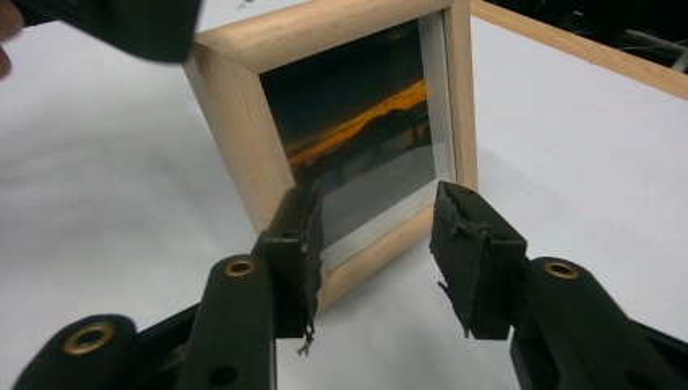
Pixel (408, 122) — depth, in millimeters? About 166 mm.
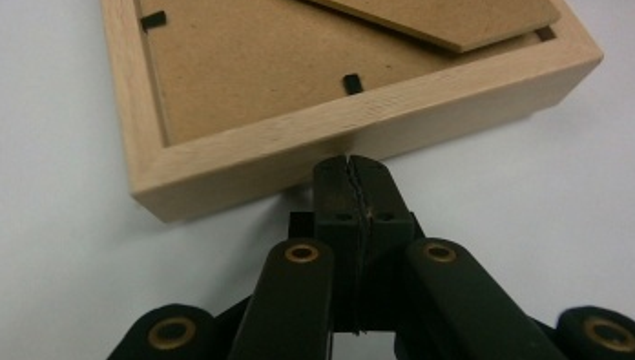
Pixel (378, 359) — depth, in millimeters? About 103 mm.
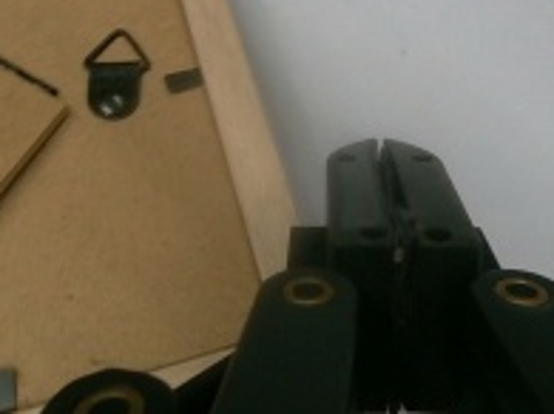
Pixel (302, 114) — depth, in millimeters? About 148 mm.
